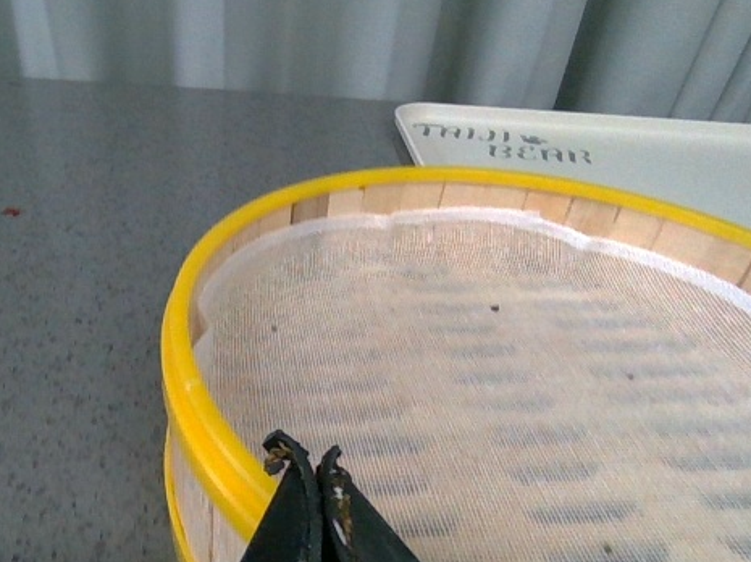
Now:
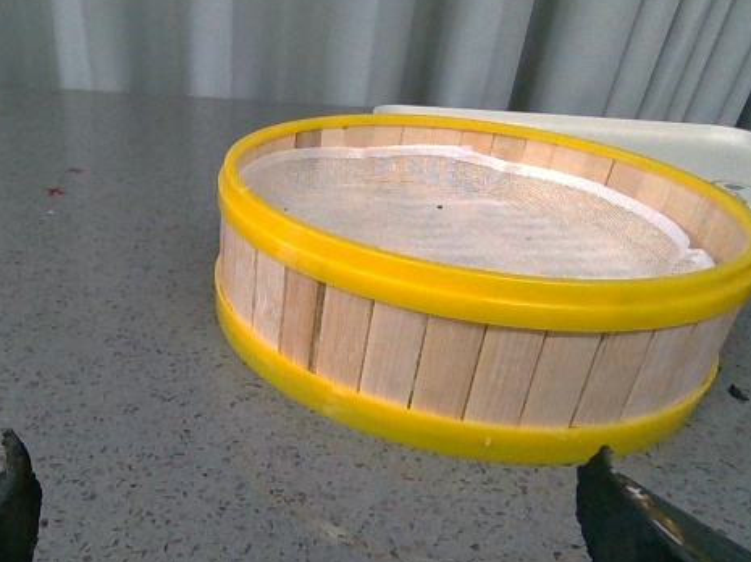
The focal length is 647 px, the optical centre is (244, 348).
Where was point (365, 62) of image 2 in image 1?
[384, 48]
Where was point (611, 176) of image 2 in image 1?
[750, 275]
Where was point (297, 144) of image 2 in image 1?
[295, 218]
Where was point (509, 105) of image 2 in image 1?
[558, 96]
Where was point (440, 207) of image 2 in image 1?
[495, 308]
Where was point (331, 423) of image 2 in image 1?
out of view
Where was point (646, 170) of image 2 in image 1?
out of view
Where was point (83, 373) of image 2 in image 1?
out of view
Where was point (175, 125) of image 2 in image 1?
[152, 131]
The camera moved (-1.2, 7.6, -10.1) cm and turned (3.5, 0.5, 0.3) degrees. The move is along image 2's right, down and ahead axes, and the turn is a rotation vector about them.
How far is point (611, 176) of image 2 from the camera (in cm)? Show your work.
Same point in image 1: (750, 275)
Lens distortion: small
With the camera's turn undone = (750, 275) rotated by (-3.5, -0.5, -0.3) degrees = (738, 313)
Disparity in y = 313 − 176 = 137 px
Pixels from centre = 313 − 348 = -35 px
Depth = (focal length × move down − pixels from centre × move ahead) / disparity = (647 × 7.6 − (-35) × (-10.1)) / 137 = (4917.2 − 353.5) / 137 = 4563.7 / 137 = 33.3 cm
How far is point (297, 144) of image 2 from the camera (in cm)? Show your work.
Same point in image 1: (295, 218)
Lens distortion: small
With the camera's turn undone = (295, 218) rotated by (-3.5, -0.5, -0.3) degrees = (288, 258)
Disparity in y = 258 − 144 = 114 px
Pixels from centre = 258 − 348 = -90 px
Depth = (focal length × move down − pixels from centre × move ahead) / disparity = (647 × 7.6 − (-90) × (-10.1)) / 114 = (4917.2 − 909) / 114 = 4008.2 / 114 = 35.2 cm
